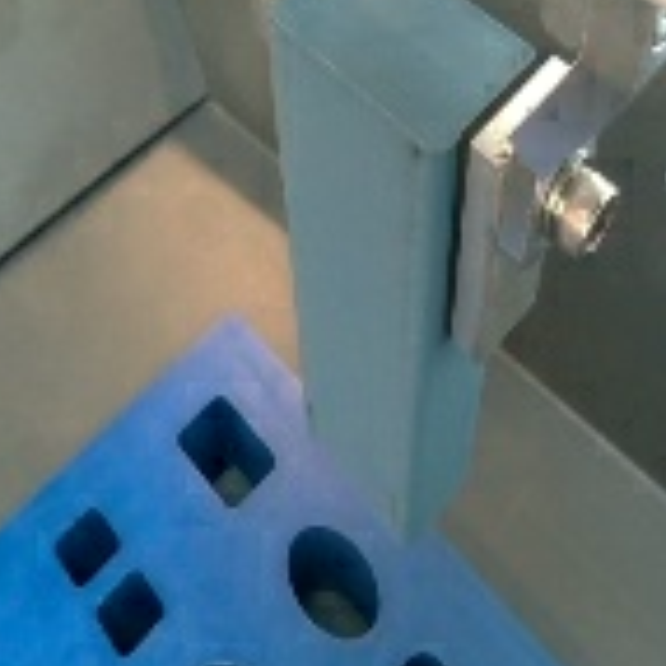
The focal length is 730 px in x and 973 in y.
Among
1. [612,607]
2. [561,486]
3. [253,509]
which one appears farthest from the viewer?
[561,486]

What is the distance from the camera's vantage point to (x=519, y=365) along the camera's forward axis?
1.370 feet

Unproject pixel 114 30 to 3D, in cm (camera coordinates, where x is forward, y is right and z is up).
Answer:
(51.0, -14.9, 15.5)

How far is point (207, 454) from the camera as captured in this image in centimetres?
36.8

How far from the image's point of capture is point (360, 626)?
34.5 cm

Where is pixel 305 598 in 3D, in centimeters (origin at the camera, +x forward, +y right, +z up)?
(34.8, -1.3, -9.7)

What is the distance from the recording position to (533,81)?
0.345ft

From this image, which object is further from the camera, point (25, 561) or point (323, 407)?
point (25, 561)

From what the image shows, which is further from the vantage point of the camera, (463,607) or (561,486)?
(561,486)

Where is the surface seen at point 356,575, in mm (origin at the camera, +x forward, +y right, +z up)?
(328, 11, -83)

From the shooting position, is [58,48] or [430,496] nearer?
[430,496]

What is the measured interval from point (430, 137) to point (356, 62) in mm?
15

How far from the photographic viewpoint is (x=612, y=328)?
1.214 ft

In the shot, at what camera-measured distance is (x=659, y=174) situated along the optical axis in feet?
1.081

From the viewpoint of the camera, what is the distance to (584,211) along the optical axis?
0.101m

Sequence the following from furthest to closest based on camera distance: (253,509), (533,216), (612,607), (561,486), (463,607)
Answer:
(561,486) > (612,607) > (253,509) > (463,607) > (533,216)

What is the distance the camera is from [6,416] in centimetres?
41.1

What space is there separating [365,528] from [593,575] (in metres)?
0.125

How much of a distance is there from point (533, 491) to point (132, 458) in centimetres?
20.3

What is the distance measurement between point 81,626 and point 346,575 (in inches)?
4.58

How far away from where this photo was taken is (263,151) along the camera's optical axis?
0.512 m

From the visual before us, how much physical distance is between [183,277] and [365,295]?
1.111 feet
